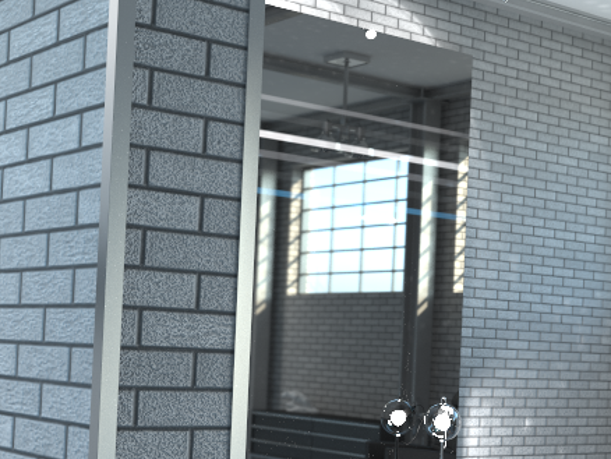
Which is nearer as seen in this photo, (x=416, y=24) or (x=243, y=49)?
(x=243, y=49)

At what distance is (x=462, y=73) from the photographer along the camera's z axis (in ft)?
28.7

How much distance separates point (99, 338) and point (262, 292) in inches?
215

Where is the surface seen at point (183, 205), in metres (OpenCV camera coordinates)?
(-0.22, -0.04, 2.28)

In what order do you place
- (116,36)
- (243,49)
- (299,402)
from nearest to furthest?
(116,36) → (243,49) → (299,402)

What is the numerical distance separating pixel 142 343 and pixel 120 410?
126mm

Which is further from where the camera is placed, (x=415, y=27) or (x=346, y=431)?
(x=415, y=27)

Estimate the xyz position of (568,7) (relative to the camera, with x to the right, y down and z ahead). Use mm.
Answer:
(1954, -1641, 9281)

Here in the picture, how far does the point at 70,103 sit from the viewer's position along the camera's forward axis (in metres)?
2.36

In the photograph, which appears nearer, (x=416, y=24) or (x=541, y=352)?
(x=416, y=24)

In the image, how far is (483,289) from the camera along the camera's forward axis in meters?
8.97

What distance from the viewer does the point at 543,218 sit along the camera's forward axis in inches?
369

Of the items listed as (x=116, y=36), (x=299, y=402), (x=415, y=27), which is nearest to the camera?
(x=116, y=36)

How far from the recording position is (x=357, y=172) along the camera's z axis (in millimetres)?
8132

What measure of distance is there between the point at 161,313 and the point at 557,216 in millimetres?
7564

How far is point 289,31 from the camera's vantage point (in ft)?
25.8

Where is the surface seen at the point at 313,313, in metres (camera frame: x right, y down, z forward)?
(0.05, 0.53, 7.86)

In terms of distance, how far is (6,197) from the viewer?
101 inches

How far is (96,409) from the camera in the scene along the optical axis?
2160 millimetres

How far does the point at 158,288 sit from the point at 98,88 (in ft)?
1.23

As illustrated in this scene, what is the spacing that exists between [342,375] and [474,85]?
2449 millimetres

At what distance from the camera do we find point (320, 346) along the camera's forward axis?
25.8 feet

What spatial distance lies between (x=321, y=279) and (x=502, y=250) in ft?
5.95
